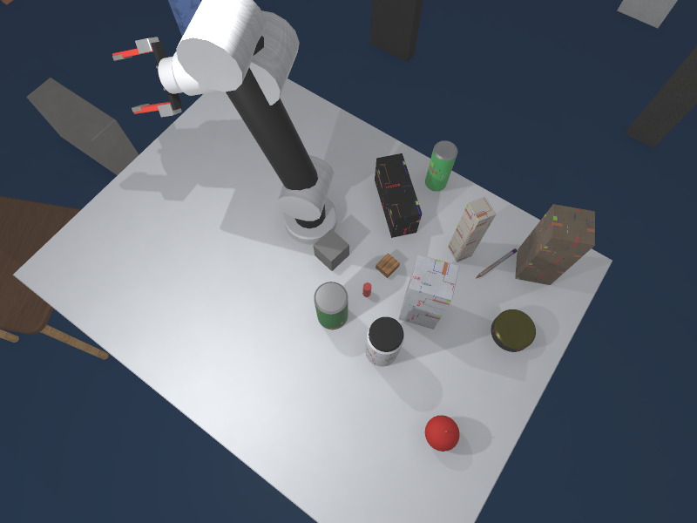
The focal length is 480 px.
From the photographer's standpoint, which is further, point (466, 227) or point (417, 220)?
point (417, 220)

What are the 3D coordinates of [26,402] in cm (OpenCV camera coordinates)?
(-122.9, 53.7, 181.7)

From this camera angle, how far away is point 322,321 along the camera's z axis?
3.188 feet

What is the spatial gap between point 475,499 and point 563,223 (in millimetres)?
539

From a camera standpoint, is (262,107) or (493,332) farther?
(493,332)

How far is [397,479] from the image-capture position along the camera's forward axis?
90.1 cm

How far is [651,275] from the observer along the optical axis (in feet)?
6.642

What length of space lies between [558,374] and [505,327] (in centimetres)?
105.4

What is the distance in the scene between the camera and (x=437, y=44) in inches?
100.29

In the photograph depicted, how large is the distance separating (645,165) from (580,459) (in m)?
1.395

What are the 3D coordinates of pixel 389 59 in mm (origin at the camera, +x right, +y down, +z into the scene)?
(213, -1061, 2503)

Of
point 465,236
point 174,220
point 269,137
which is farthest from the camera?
point 174,220

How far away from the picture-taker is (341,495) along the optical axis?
0.891 m

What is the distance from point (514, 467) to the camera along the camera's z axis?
1728mm

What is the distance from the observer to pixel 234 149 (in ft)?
3.934

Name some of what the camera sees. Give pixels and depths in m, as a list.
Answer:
- box [397,195]: 1.039 m
- can [513,330]: 0.979 m

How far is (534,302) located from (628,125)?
1.786 metres

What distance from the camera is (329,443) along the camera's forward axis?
92.7 centimetres
